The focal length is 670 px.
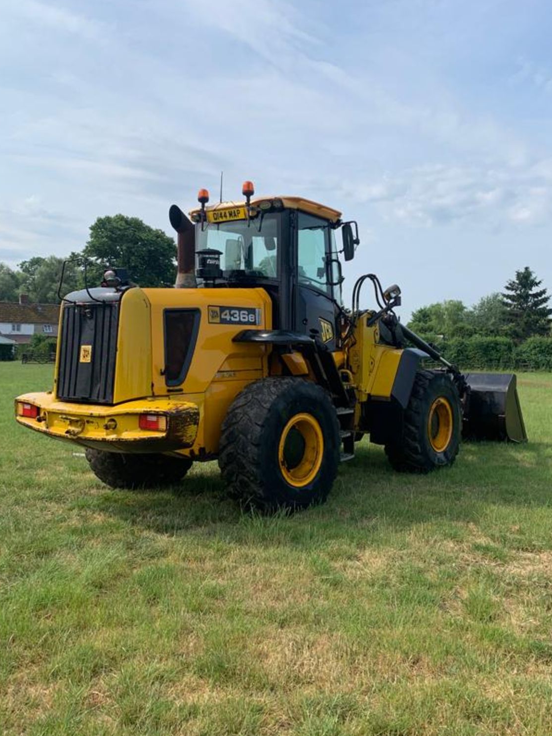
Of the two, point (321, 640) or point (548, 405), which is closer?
point (321, 640)

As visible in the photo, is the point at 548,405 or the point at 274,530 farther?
the point at 548,405

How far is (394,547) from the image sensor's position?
4928 mm

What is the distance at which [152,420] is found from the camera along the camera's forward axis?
5116 millimetres

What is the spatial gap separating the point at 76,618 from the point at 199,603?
66cm

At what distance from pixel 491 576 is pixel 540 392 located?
20.7 m

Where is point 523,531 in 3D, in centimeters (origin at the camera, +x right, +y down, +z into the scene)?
(198, 131, 534)

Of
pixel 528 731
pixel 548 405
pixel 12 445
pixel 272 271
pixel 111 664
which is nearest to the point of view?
pixel 528 731

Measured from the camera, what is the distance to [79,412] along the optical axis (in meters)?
5.42

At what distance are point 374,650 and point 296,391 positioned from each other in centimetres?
286

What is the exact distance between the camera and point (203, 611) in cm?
373

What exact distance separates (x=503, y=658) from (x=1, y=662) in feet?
7.68

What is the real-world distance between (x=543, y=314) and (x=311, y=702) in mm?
65554

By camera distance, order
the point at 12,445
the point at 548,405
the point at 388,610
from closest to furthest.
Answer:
1. the point at 388,610
2. the point at 12,445
3. the point at 548,405

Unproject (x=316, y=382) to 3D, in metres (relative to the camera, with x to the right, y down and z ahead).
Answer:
(0.43, 0.15, 7.04)

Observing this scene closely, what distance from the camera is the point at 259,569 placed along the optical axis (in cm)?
439

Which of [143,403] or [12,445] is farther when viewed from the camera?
[12,445]

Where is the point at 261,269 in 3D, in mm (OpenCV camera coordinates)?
(-147, -1005, 6814)

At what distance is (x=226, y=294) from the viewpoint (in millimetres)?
6086

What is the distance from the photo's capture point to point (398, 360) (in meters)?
7.89

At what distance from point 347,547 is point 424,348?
15.7ft

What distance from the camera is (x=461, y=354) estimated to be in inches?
1675

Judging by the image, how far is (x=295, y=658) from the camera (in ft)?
10.4
